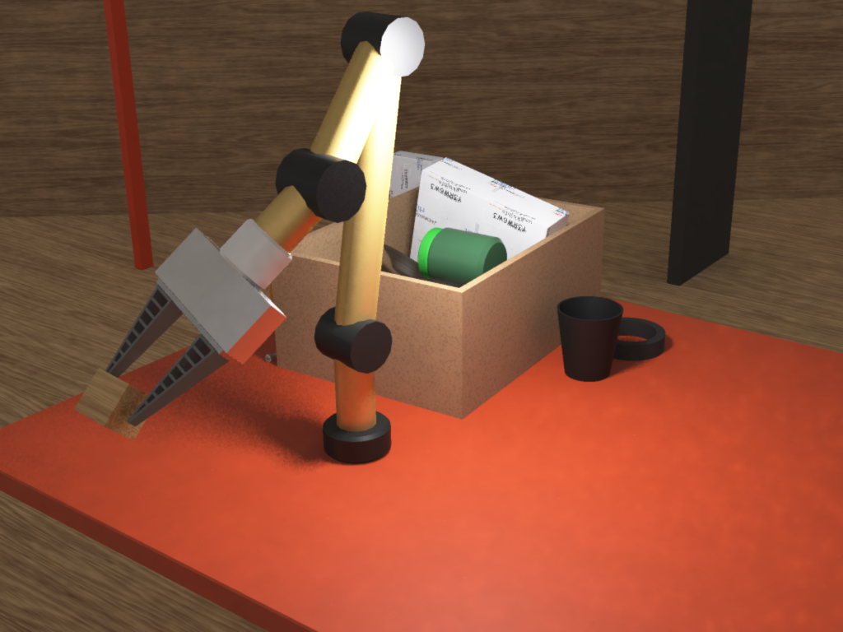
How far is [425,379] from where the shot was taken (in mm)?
1408

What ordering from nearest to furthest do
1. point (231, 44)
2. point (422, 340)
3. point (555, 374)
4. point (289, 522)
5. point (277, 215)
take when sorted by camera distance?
point (277, 215)
point (289, 522)
point (422, 340)
point (555, 374)
point (231, 44)

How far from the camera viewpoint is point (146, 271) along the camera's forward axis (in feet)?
12.480

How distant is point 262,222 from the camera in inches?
42.25

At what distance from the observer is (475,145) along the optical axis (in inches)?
171.86

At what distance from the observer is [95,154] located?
433.0 centimetres

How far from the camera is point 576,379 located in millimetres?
1495

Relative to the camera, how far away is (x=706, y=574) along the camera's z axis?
42.87 inches

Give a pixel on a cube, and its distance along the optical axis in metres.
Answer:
(111,403), 1.062 metres

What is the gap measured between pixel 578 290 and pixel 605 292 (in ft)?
6.486

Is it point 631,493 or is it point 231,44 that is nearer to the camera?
point 631,493

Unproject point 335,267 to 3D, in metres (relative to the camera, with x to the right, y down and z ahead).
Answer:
(-0.110, -0.063, 1.430)

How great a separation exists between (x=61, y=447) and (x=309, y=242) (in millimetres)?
426

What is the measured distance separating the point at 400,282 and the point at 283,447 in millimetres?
245

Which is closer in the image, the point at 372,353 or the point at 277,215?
the point at 277,215

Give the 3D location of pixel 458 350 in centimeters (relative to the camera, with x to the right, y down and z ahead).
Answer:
(4.6, 4.2, 136.2)

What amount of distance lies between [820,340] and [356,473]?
2.266 meters

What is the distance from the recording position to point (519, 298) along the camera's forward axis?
1.463 meters
